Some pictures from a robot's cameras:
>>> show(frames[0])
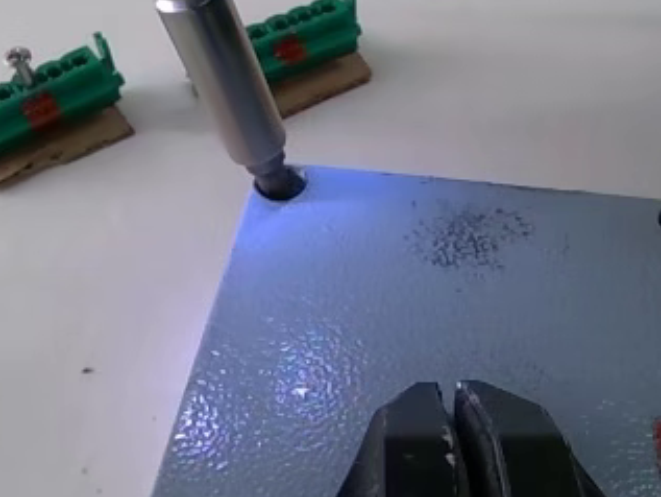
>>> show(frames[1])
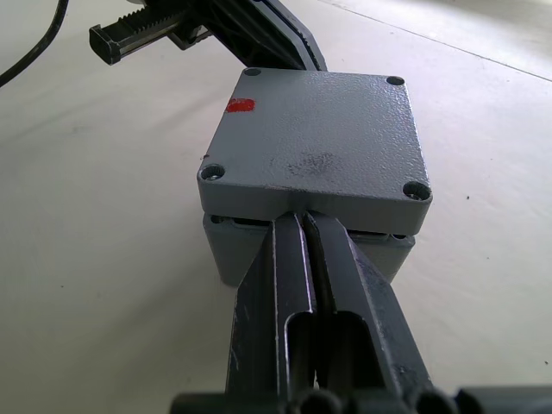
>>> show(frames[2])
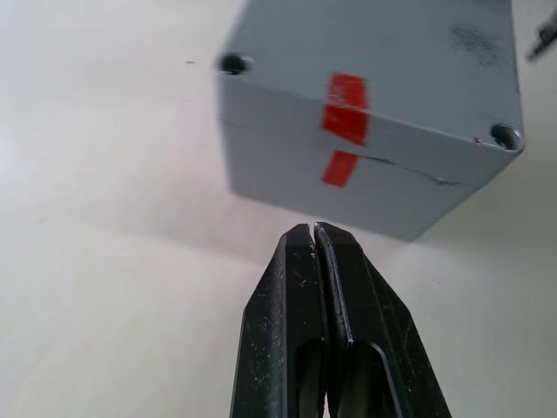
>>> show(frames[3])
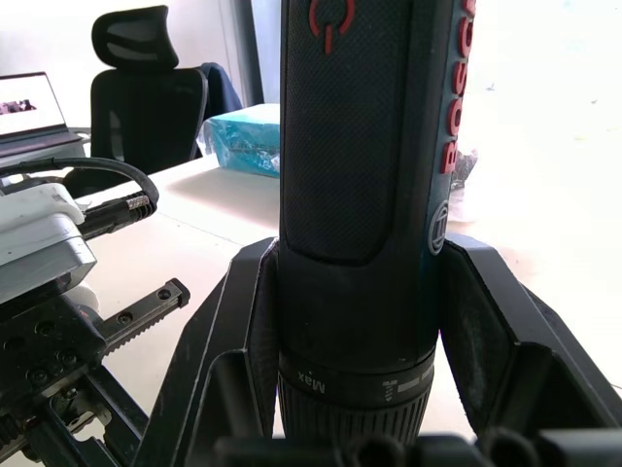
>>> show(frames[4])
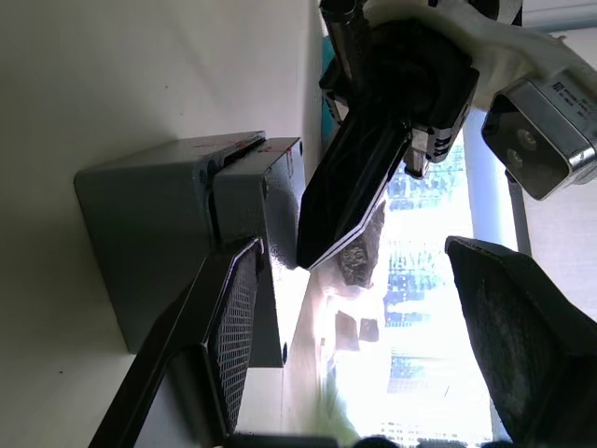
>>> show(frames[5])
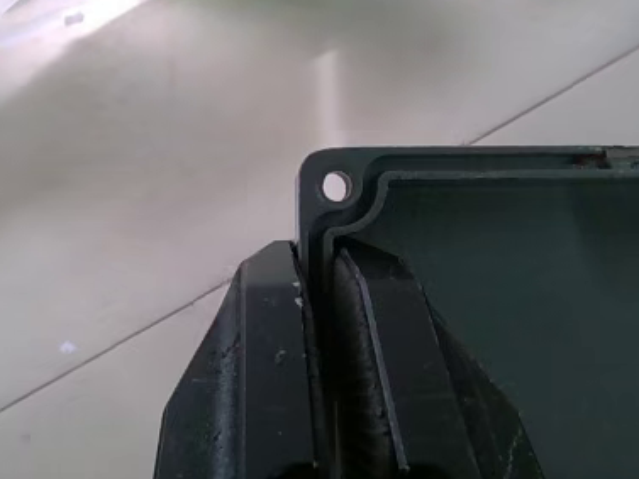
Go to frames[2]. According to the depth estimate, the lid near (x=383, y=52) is 9.7 cm from the camera.
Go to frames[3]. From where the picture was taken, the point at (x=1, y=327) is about 12.2 cm away.
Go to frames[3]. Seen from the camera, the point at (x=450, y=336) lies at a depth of 7.7 cm.
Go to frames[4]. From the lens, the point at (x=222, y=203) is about 10.8 cm away.
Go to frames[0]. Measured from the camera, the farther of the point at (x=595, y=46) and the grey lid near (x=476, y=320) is the point at (x=595, y=46).
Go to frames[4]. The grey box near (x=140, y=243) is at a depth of 11.2 cm.
